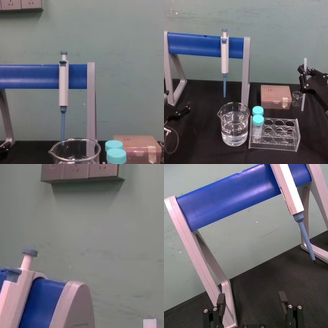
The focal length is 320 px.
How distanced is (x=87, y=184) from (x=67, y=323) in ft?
1.905

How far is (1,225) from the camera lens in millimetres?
1090

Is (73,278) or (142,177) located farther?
(73,278)

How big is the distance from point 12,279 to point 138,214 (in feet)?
1.467

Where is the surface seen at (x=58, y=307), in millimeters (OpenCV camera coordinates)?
(-25, 67, 351)

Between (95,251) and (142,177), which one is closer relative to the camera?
(142,177)

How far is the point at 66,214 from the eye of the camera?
90.9 centimetres

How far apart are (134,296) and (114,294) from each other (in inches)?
2.28

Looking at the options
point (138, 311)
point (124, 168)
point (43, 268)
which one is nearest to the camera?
point (138, 311)

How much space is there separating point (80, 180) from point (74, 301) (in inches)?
22.08

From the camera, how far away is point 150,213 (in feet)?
2.420

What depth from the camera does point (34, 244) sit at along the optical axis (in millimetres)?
985

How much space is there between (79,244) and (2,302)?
50.4 cm

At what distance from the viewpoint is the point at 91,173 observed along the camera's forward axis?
812 mm

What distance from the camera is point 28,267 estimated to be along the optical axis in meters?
0.398

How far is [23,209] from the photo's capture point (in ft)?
3.370

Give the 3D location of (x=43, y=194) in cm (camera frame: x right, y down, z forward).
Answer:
(-10.9, -15.3, 97.2)

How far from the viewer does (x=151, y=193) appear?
738mm

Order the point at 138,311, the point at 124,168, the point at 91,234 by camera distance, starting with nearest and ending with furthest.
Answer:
the point at 138,311, the point at 124,168, the point at 91,234

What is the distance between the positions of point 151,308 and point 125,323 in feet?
0.267

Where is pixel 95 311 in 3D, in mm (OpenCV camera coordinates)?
(35, 170, 821)

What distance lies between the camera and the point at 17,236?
40.81 inches

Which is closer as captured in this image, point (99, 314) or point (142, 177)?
point (142, 177)
